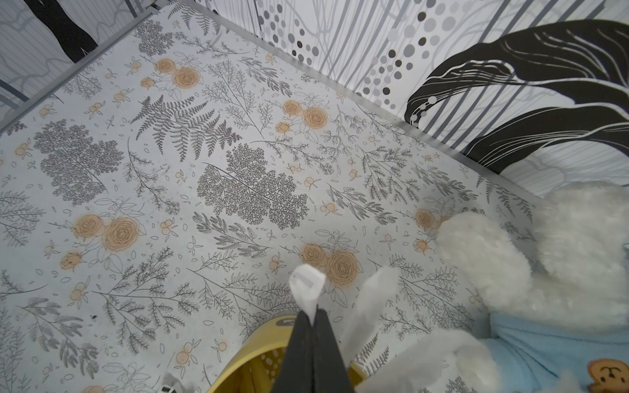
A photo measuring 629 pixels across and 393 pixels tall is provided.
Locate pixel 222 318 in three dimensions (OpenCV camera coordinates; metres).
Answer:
(-0.104, 0.132, 0.257)

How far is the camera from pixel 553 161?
32.4 centimetres

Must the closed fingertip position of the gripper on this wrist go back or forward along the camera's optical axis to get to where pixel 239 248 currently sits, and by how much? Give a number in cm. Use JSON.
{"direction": "forward", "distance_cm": 18.7}

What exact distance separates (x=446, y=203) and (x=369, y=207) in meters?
0.122

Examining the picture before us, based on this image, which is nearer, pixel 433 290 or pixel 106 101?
pixel 433 290

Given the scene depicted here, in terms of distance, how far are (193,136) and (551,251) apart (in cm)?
47.0

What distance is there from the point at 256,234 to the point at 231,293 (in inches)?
2.82

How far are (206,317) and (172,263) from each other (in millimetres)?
73

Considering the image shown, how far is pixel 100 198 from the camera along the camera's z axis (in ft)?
0.927

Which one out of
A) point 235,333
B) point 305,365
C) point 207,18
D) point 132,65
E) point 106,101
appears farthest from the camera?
point 207,18

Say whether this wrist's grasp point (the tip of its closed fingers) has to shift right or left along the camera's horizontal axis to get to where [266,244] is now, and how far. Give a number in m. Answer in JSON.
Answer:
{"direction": "left", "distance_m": 0.059}

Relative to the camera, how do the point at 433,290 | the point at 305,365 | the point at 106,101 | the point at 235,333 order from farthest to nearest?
the point at 106,101 → the point at 433,290 → the point at 235,333 → the point at 305,365

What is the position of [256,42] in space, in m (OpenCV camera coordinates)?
(-0.100, -0.260, 0.397)

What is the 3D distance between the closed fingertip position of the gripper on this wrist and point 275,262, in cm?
19.5

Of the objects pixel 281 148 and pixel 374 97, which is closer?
pixel 281 148

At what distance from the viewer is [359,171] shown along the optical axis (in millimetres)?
336

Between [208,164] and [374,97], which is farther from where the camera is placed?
[374,97]

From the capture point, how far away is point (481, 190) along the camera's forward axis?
348 millimetres

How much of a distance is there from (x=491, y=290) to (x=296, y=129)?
32.4 cm

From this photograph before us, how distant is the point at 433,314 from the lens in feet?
0.928

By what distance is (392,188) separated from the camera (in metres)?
0.333

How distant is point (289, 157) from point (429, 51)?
0.234m

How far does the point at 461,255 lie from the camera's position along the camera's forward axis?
252 mm

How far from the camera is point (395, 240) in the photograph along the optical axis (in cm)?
30.8

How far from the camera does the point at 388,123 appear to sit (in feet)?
1.212

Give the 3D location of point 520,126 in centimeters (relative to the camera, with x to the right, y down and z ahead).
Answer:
(29.6, -9.3, 31.1)

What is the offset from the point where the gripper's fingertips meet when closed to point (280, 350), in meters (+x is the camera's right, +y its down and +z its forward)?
(-0.031, 0.090, 0.120)
